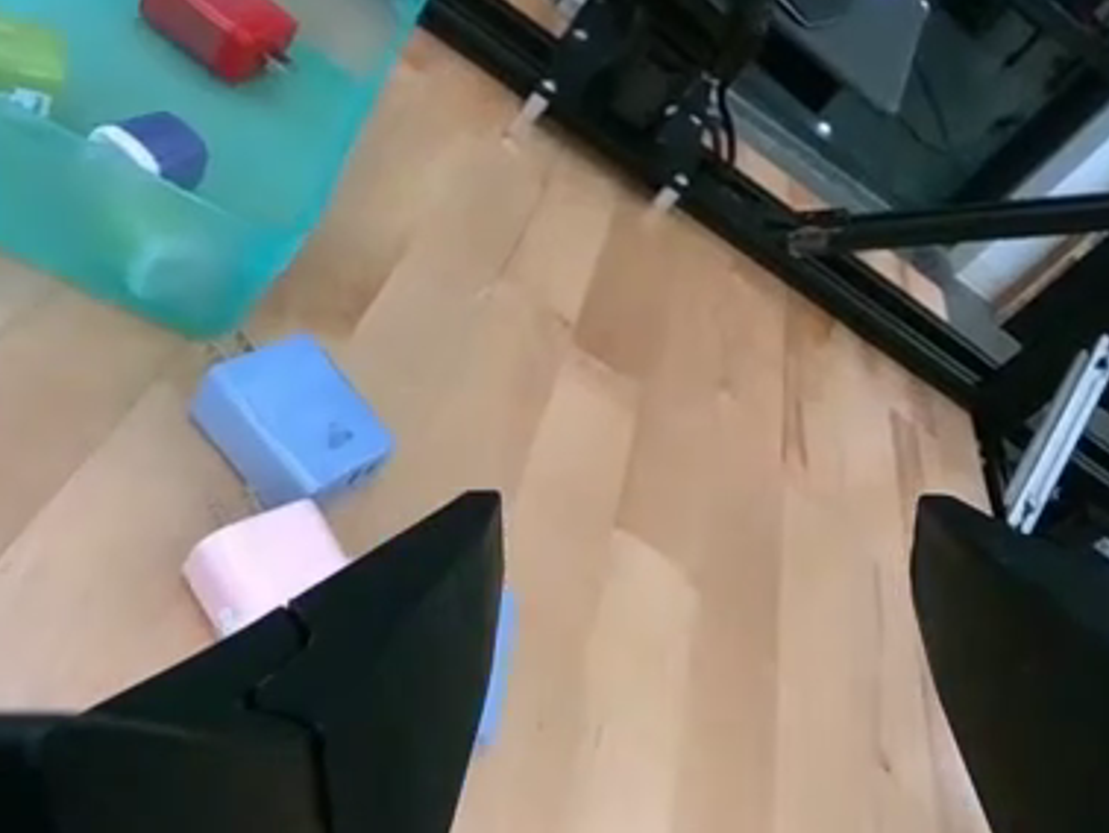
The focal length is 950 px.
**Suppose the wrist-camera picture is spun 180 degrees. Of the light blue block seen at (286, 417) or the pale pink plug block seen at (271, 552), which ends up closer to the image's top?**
the pale pink plug block

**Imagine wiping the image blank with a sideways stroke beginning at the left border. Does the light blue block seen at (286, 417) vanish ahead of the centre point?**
yes

